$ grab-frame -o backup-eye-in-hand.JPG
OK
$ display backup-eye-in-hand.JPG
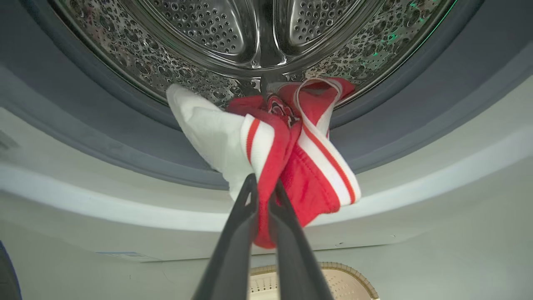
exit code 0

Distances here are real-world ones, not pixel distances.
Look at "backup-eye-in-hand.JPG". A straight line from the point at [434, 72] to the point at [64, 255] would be 67 cm long.
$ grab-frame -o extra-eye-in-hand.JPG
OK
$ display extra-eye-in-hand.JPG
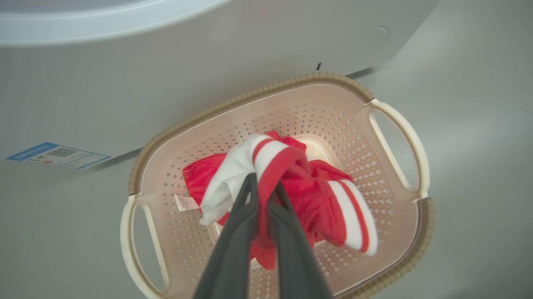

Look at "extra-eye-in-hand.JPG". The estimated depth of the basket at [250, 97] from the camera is 23 cm.
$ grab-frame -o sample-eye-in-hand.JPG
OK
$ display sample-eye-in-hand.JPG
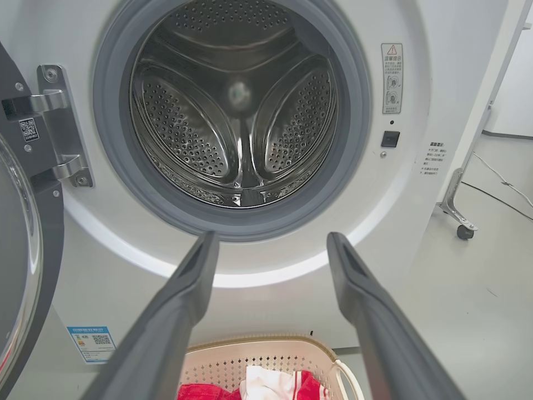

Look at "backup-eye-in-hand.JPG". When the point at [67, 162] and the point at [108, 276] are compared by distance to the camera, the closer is the point at [67, 162].
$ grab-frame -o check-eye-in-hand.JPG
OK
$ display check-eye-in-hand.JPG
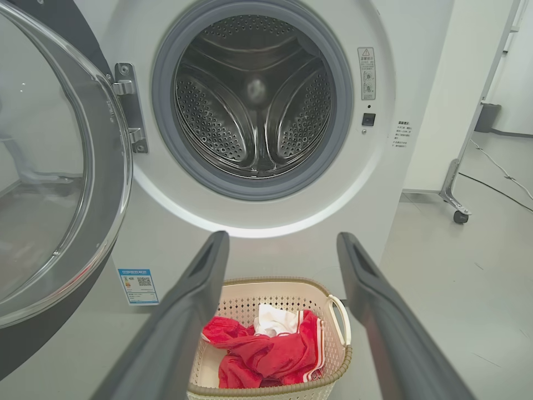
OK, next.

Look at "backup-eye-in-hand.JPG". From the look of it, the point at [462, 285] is 41 cm from the camera.
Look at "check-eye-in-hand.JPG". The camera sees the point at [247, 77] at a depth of 72 cm.
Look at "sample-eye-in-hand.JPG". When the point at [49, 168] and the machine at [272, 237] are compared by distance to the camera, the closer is the point at [49, 168].
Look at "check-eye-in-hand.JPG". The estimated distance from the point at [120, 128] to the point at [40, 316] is 23 cm.
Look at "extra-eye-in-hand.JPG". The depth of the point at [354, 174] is 24 cm.
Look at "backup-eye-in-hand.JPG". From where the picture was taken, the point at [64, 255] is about 42 cm away.
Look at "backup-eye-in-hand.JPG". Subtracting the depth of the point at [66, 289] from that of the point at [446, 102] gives -26 cm.
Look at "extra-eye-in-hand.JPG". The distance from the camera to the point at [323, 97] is 23 cm.
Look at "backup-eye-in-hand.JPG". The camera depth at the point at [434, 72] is 12 cm.
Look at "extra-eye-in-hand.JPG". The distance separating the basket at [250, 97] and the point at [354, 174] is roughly 15 cm.
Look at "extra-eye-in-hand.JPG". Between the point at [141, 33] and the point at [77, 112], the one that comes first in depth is the point at [141, 33].
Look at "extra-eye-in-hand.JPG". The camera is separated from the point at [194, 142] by 26 cm.
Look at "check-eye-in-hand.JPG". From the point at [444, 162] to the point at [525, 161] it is 155 cm.
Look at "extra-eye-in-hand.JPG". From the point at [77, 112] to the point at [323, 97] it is 27 cm.
